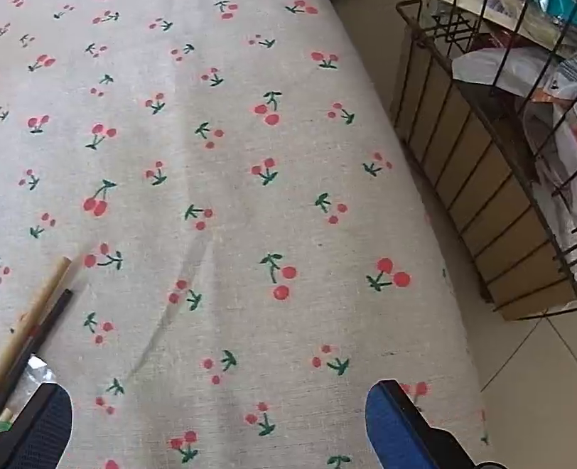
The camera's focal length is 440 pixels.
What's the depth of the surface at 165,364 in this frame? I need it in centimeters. 15.4 cm
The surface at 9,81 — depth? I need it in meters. 0.209 m
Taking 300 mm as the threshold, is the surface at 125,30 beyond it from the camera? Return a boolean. False
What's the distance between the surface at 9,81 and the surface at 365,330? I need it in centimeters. 23.4 cm
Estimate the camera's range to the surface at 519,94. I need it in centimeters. 27.0 cm
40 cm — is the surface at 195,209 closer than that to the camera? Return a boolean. True
